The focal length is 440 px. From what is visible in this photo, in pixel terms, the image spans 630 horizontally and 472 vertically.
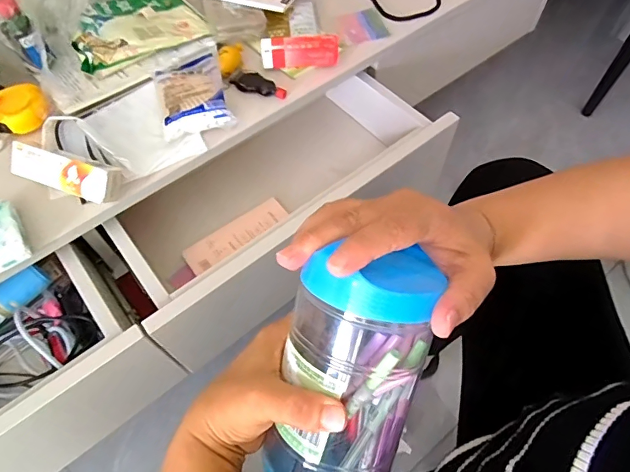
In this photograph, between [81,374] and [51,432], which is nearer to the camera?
[81,374]

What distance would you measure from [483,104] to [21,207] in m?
1.106

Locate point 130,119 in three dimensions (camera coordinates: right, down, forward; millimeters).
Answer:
(-255, -160, 600)

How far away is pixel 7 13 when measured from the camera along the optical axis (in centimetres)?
56.6

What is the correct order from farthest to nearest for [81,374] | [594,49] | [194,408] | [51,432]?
[594,49]
[51,432]
[81,374]
[194,408]

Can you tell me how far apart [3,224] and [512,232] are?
0.522 metres

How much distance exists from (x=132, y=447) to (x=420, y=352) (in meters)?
0.702

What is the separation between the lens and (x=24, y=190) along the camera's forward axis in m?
0.544

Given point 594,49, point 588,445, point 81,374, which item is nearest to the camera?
point 588,445

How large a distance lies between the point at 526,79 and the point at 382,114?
93.1 cm

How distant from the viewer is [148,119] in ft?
1.968

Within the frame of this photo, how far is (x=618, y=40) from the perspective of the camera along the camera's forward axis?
4.266ft

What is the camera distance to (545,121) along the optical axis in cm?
117.0

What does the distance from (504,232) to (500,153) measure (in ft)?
2.941

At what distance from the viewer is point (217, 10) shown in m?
0.685

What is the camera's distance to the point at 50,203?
0.540m

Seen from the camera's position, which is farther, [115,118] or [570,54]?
[570,54]

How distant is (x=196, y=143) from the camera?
57.2 centimetres

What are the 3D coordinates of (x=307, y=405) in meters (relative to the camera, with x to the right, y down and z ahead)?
(-0.004, 0.097, 0.248)

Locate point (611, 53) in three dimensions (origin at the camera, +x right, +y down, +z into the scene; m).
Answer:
(0.887, -0.546, 1.311)

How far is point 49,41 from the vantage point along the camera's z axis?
65.2cm

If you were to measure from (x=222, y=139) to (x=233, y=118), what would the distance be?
3.2cm

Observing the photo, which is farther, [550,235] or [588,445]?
[550,235]
